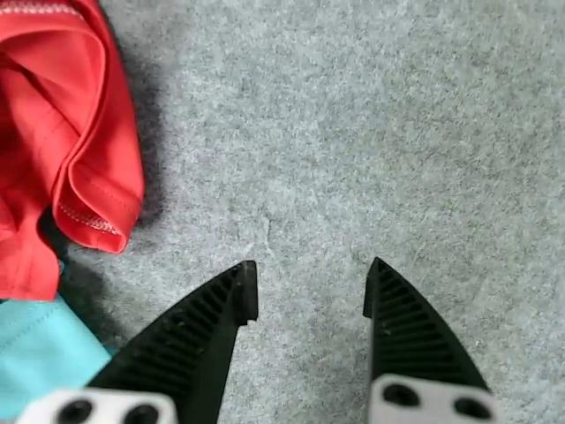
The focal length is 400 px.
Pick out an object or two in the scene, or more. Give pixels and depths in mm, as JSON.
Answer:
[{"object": "red shirt", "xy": [62, 115], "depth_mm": 168}, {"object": "teal shirt", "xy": [35, 352], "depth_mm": 184}]

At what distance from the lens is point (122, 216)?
0.178 m

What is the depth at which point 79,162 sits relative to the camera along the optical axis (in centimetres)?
16.8

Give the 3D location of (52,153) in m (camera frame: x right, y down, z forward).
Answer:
(-0.091, -0.022, 0.167)

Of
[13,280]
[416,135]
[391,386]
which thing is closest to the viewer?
[391,386]

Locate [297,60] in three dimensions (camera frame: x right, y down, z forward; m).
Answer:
(0.012, -0.070, 0.192)

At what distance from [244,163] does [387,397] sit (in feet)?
0.476

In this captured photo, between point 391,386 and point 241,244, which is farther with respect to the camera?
point 241,244

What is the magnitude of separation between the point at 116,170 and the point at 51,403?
12.4 cm

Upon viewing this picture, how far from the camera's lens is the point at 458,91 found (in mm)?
200

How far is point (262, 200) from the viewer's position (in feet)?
0.682

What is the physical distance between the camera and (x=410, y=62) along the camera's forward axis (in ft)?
0.643

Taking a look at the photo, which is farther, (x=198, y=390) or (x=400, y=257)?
(x=400, y=257)

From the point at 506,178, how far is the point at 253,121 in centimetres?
13.6

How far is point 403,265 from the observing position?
221 mm

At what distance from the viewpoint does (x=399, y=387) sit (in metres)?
0.076

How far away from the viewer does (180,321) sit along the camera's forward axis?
10.1 cm

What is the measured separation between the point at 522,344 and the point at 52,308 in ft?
0.838
